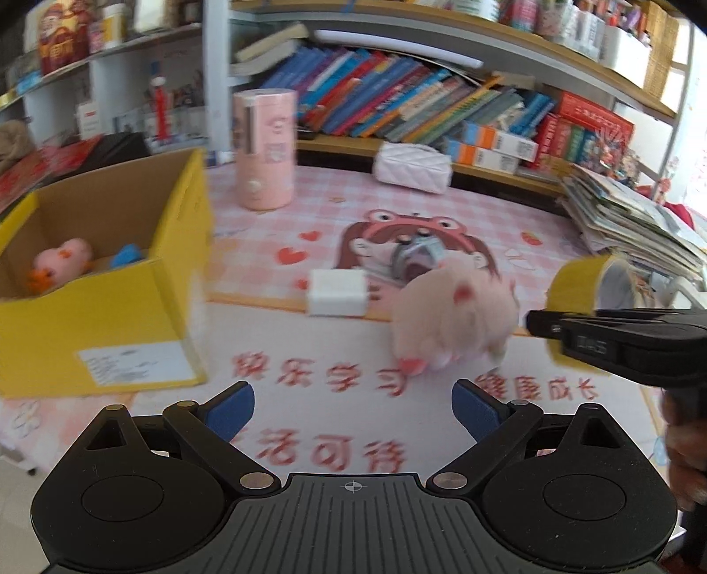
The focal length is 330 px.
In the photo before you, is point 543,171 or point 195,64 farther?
point 195,64

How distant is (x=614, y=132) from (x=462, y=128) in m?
0.367

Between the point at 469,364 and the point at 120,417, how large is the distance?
255mm

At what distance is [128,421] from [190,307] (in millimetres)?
153

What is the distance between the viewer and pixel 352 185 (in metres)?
0.511

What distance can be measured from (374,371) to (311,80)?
566 mm

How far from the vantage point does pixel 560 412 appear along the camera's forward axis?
0.233 metres

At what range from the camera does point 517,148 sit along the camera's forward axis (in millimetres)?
516

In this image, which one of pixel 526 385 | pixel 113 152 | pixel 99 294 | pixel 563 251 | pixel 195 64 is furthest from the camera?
pixel 195 64

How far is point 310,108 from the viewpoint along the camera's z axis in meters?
0.563

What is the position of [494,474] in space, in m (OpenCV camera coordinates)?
(0.032, 0.039, 0.064)

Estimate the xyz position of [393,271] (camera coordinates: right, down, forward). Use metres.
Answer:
(0.039, -0.034, 0.333)

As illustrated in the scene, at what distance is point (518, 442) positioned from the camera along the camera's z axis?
0.235 ft

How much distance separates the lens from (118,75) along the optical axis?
54.0cm

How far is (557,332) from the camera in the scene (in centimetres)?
16.9

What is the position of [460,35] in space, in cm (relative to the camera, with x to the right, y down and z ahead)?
(20.1, -51.6, 44.8)

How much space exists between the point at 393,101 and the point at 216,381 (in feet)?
1.875

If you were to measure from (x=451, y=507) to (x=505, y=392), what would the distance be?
22.7 cm

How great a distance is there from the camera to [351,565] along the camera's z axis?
0.129 feet

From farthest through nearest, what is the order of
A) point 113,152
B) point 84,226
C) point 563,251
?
point 113,152 > point 563,251 > point 84,226

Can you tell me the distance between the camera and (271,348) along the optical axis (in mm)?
262

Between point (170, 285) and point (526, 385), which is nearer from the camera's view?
point (170, 285)
